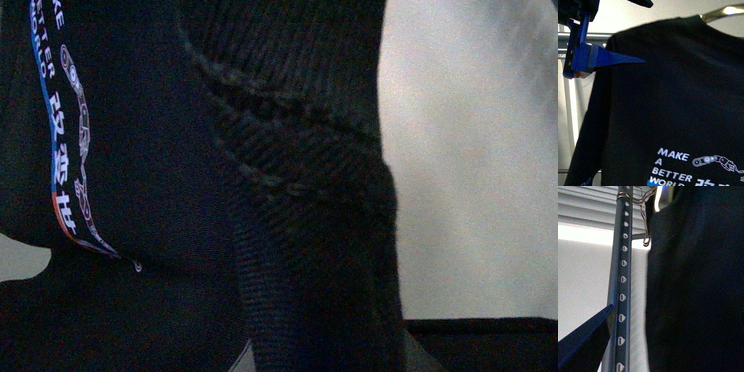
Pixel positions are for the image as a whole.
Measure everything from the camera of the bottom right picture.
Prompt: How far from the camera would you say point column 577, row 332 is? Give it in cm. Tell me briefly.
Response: 7.5 cm from the camera.

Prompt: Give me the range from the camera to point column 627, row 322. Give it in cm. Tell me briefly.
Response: Approximately 39.1 cm.

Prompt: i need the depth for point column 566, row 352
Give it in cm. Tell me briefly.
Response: Around 6.3 cm.

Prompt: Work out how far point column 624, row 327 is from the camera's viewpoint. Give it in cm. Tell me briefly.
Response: Depth: 38.1 cm.

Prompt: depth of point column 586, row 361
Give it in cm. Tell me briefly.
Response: 7.3 cm from the camera.

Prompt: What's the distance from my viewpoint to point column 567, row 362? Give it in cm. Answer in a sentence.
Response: Its depth is about 6.1 cm.

